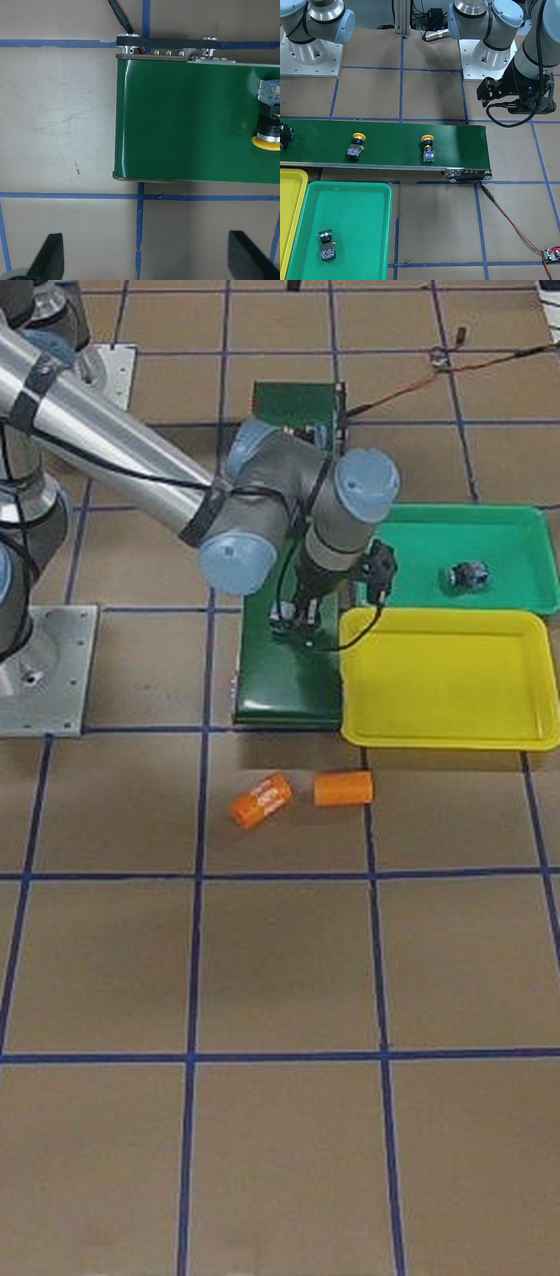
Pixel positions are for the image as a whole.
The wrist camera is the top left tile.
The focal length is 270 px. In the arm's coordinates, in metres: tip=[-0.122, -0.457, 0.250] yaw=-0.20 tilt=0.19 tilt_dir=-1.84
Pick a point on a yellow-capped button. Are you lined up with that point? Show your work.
Yellow-capped button: pixel (275, 114)
Going straight down, the gripper lands at: (134, 141)
Offset right in the picture ≈ 0.158 m
Offset up in the picture ≈ 0.037 m
Picture right, in the arm's axes = (cos(yaw), sin(yaw)) = (cos(-0.20), sin(-0.20)) = (0.980, -0.199)
Picture up, in the arm's axes = (-sin(yaw), cos(yaw)) = (0.199, 0.980)
Move = offset right × picture right + offset up × picture up = 0.158 × (0.980, -0.199) + 0.037 × (0.199, 0.980) = (0.162, 0.005) m
New position = tip + move = (-0.122, -0.457) + (0.162, 0.005) = (0.040, -0.452) m
Distance to move = √(0.162² + 0.005²) = 0.162 m
Lined up (within 0.02 m)? 0.162 ≥ 0.02, so no
